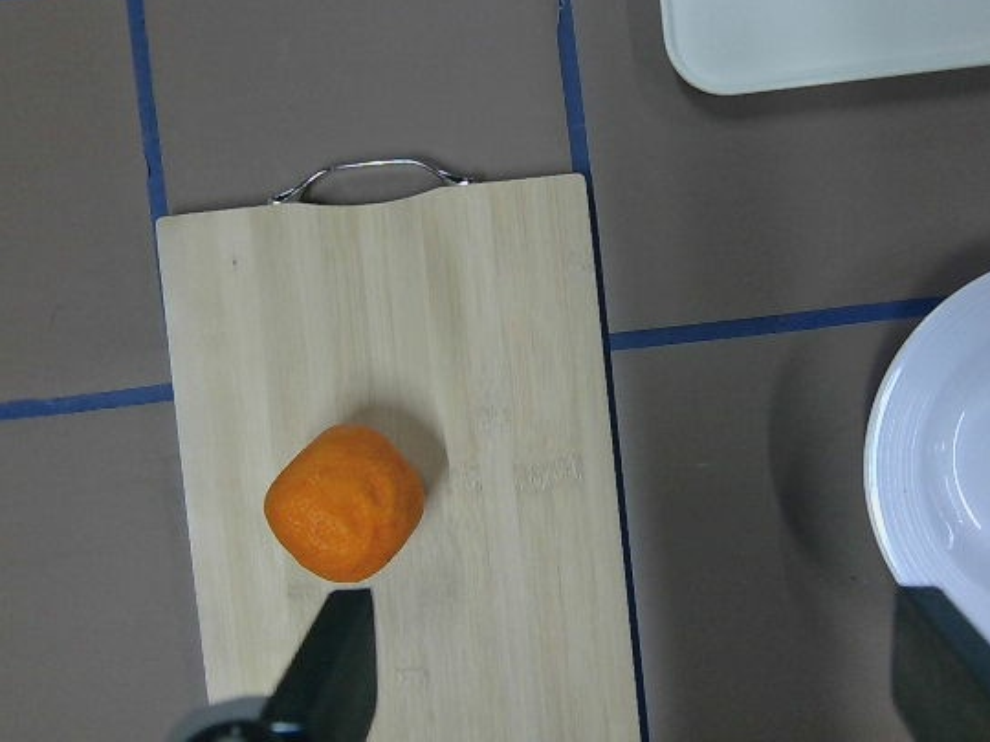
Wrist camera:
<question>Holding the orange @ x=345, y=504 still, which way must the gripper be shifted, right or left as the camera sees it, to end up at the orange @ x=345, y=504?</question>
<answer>Left.</answer>
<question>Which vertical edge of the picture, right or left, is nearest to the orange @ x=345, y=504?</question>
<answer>Left.</answer>
